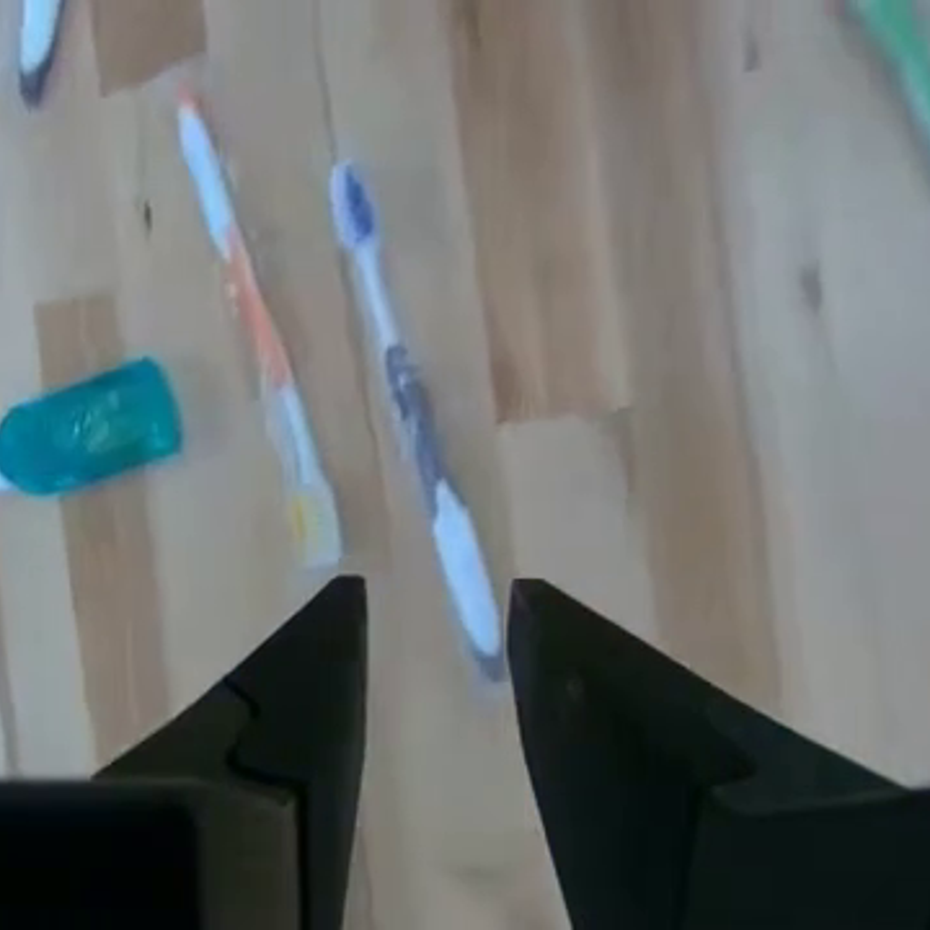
Query: Should the gripper head left in the camera's view if it wants to get sideways closer to the teal tube?
Result: yes
Query: If this image were displayed normally, would the teal tube show up on the left or right half?
Result: left
